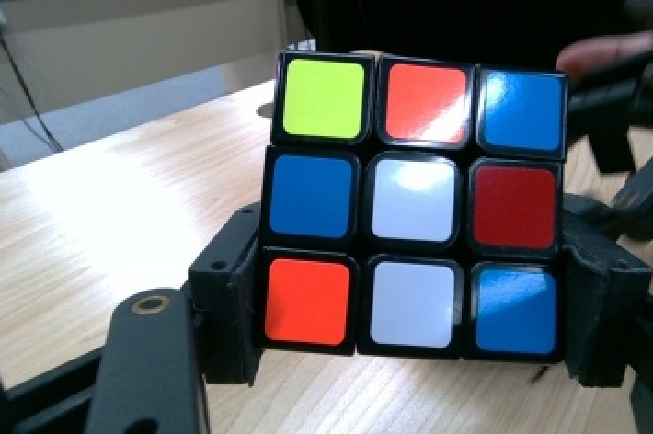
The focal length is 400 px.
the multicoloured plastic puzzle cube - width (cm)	6.3
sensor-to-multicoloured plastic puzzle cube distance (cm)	8.5
